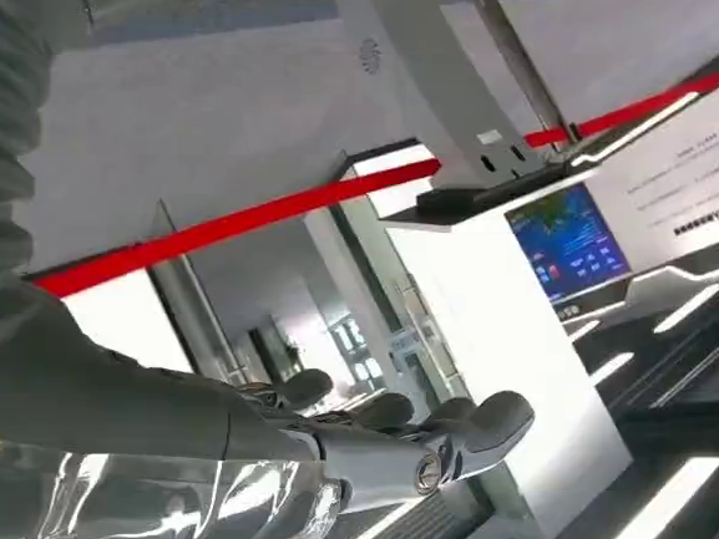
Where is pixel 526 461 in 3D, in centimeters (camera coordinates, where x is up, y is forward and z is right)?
(-117.5, 321.0, 102.4)

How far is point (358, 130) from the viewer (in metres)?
3.11

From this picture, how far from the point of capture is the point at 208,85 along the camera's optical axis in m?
2.10

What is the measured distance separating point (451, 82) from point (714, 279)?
598.7 cm

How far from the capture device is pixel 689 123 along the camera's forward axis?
6235mm

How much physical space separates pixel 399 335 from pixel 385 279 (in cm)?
38.8

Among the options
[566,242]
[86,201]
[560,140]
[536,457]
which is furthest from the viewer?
[566,242]

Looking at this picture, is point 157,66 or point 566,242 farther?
point 566,242

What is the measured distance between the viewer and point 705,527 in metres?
2.51

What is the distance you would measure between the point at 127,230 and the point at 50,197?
632mm

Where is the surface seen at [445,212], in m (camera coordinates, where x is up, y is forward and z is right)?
(0.133, 1.242, 0.201)

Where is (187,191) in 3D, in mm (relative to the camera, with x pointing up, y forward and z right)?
(396, 2793, -862)

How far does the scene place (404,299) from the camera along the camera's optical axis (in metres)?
3.45

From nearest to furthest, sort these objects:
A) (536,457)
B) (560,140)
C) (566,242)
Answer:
(560,140) < (536,457) < (566,242)

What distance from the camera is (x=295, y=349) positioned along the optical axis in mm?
4840

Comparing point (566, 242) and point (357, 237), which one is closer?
point (357, 237)

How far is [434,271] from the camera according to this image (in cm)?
340.1

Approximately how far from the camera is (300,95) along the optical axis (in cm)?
247.1

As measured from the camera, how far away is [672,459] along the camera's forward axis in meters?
3.31

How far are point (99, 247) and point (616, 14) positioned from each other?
3.42 m

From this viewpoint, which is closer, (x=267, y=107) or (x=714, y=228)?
(x=267, y=107)

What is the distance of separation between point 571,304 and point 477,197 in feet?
16.87

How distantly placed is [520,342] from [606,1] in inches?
84.98
